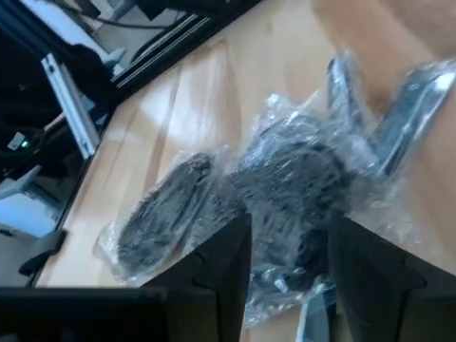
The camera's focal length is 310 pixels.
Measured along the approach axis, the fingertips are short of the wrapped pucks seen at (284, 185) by 1.6 in.
